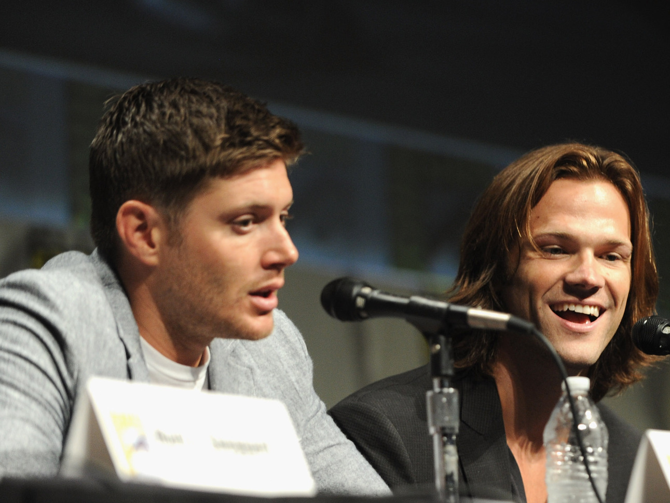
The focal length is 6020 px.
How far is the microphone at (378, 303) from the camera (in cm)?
677.7
